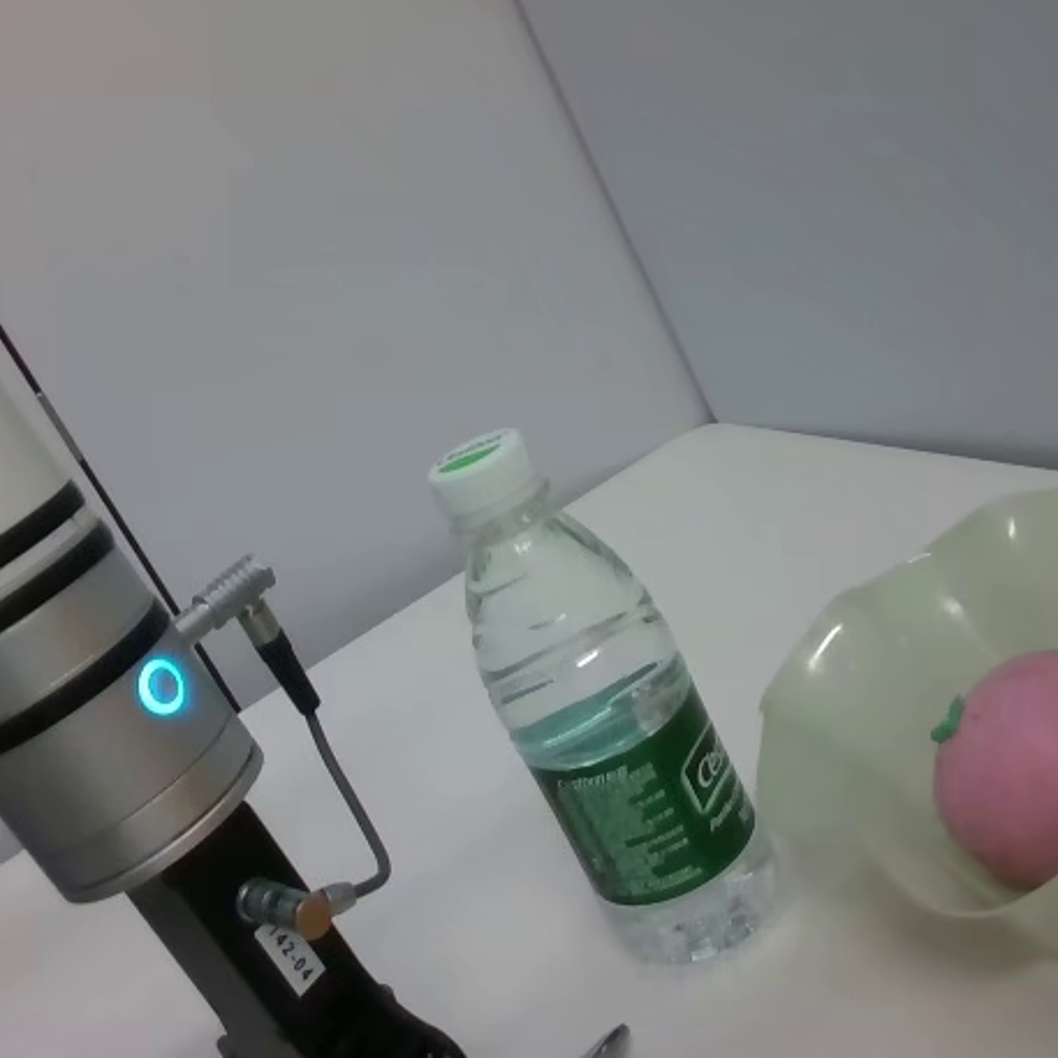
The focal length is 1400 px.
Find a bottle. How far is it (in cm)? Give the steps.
Position in the image: (586, 677)
Opposite edges: (468, 443), (722, 950)
Apparent size = √((722 − 468)² + (950 − 443)²) = 567 px
Real size ≈ 18.1 cm
Depth = focal length × real size / apparent size = 1400 × 18.1 / 567 = 44.7 cm
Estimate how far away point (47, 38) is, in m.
0.761
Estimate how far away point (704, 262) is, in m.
0.822
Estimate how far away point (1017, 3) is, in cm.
53.5
